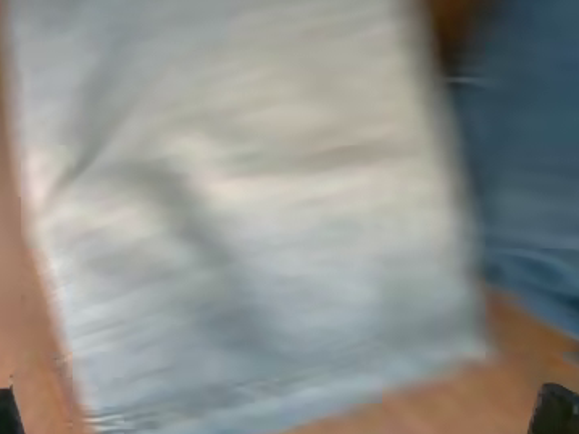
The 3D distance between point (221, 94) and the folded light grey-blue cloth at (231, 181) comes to 33 millimeters.
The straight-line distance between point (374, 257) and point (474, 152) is 57 millimeters.
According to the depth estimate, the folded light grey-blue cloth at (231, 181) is 198 millimeters from the camera.
